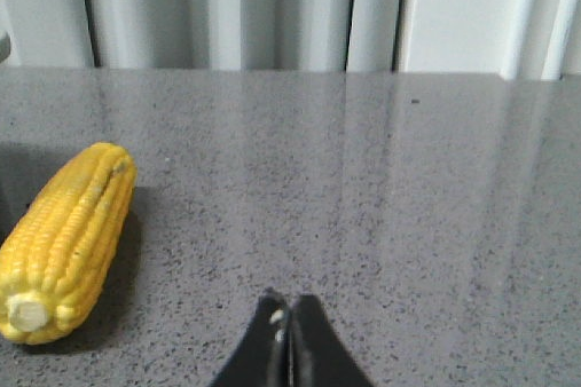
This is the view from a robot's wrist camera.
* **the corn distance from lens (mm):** 237
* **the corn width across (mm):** 47
